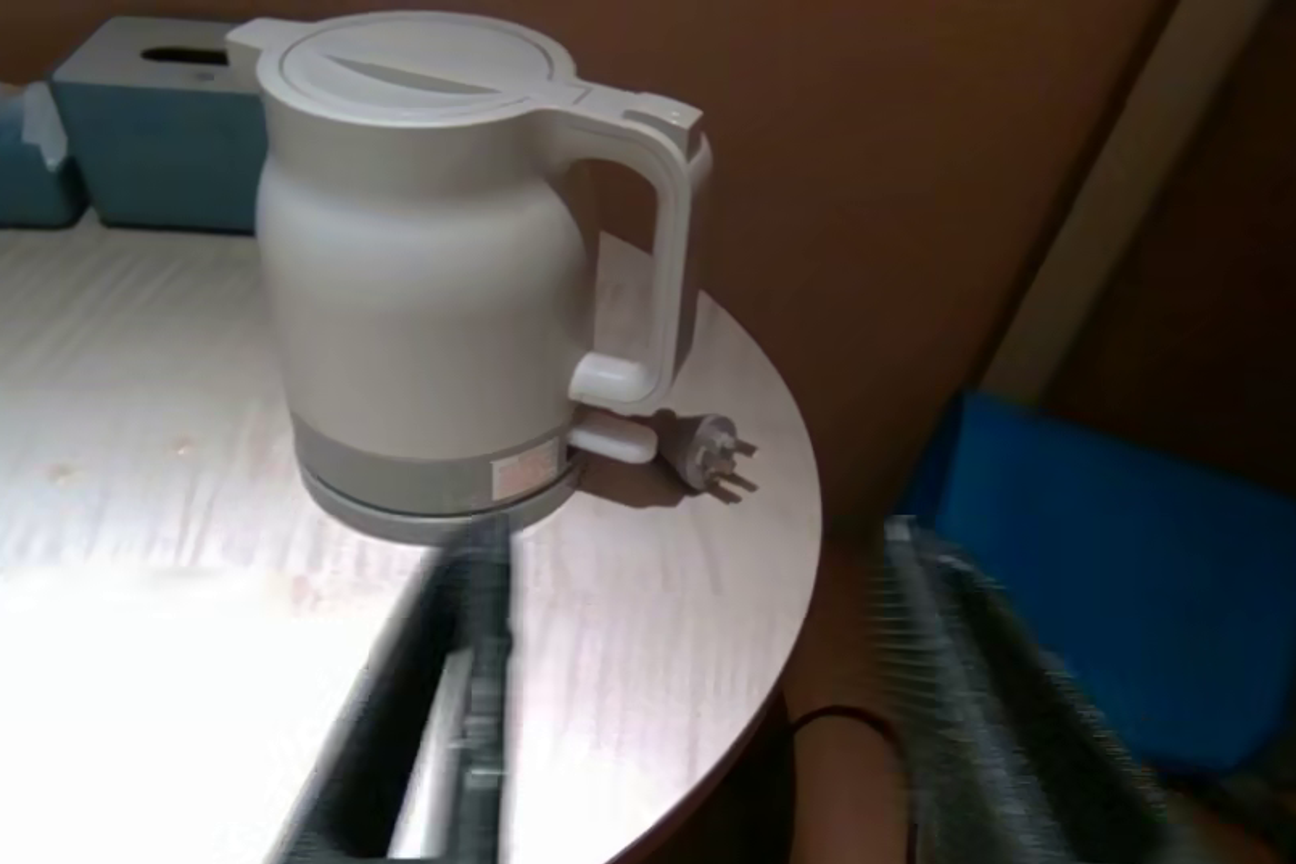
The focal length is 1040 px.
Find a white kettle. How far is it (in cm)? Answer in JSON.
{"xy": [437, 118], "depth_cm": 34.2}
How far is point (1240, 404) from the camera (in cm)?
81.8
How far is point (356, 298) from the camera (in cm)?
38.2
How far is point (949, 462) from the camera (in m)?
0.78
